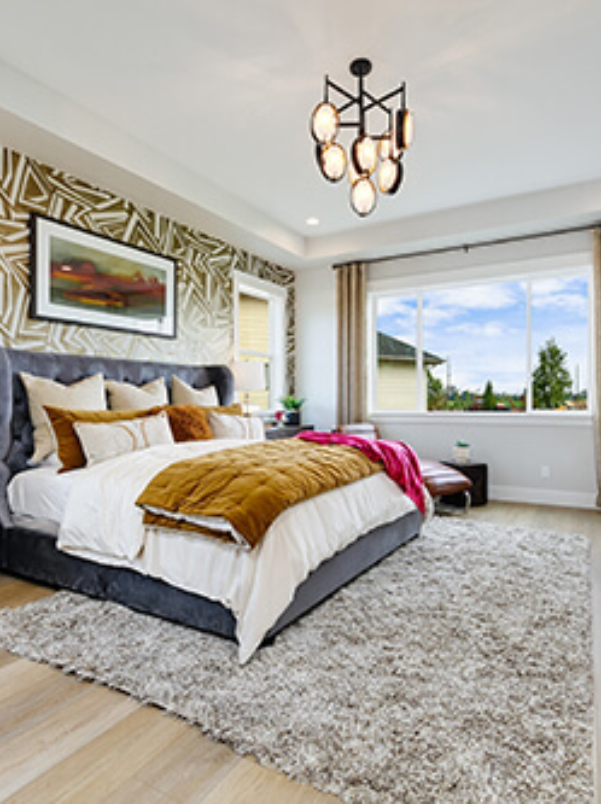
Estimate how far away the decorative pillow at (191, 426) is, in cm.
364.3
